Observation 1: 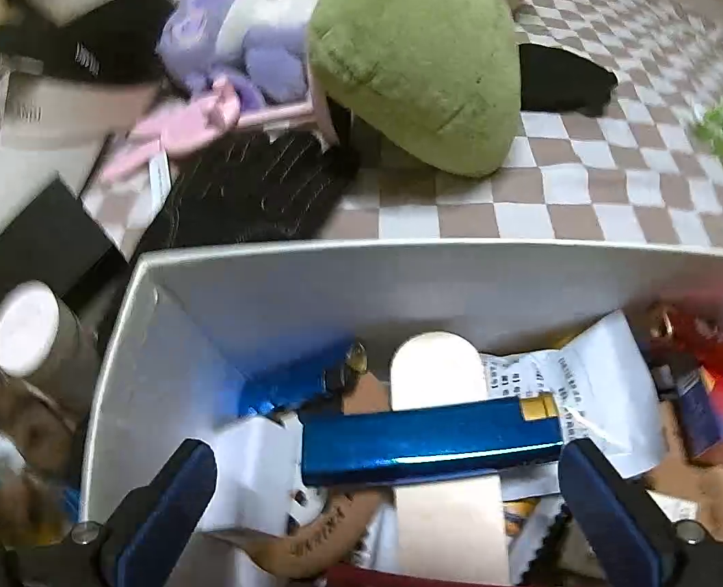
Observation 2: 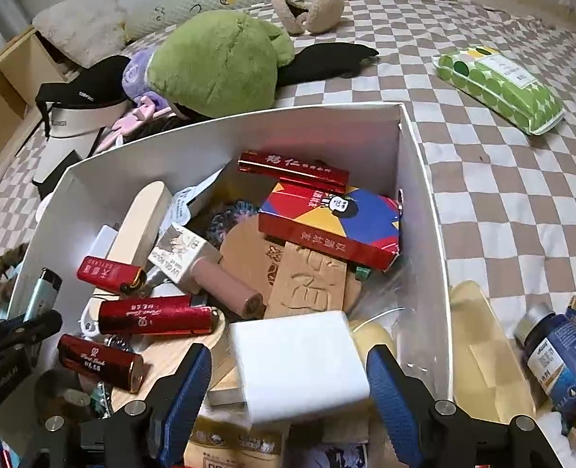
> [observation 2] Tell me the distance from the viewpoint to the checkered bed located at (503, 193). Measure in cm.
Around 25.0cm
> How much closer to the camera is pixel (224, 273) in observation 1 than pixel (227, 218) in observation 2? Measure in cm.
9.5cm
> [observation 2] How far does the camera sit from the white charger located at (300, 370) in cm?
Around 10.2cm
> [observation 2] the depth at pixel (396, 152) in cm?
Around 20.1cm
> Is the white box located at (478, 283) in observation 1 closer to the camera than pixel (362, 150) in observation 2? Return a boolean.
True
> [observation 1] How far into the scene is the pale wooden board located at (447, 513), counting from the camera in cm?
Around 10.5cm
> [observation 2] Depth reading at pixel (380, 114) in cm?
Around 18.0cm
